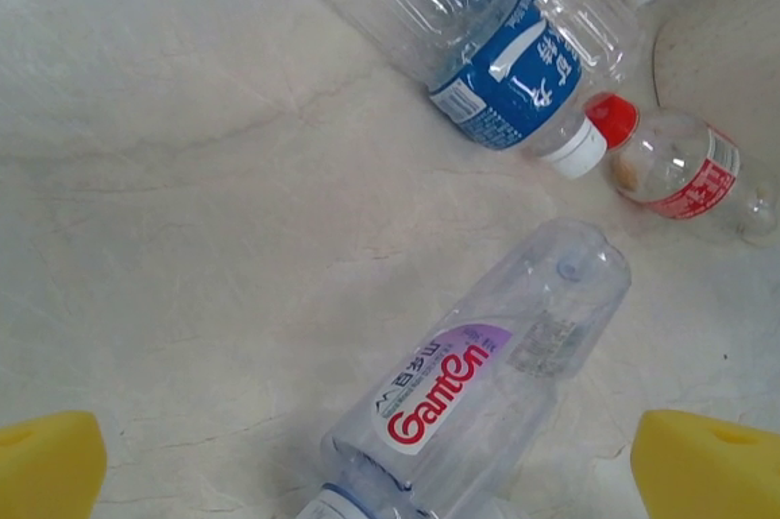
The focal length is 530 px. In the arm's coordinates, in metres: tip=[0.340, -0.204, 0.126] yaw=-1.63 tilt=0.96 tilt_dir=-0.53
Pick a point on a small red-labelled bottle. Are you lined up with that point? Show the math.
Small red-labelled bottle: pixel (672, 162)
Going straight down, the gripper lands at: (193, 441)
Gap right in the picture ≈ 0.244 m
Gap up in the picture ≈ 0.151 m
Picture right, in the arm's axes = (cos(yaw), sin(yaw)) = (cos(-1.63), sin(-1.63)) = (-0.059, -0.998)
Picture up, in the arm's axes = (-sin(yaw), cos(yaw)) = (0.998, -0.059)
Move = gap right × picture right + gap up × picture up = 0.244 × (-0.059, -0.998) + 0.151 × (0.998, -0.059) = (0.136, -0.252) m
New position = tip + move = (0.340, -0.204) + (0.136, -0.252) = (0.476, -0.456) m
Distance to move = √(0.136² + (-0.252)²) = 0.286 m
Lined up (within 0.02 m)? 0.286 ≥ 0.02, so no
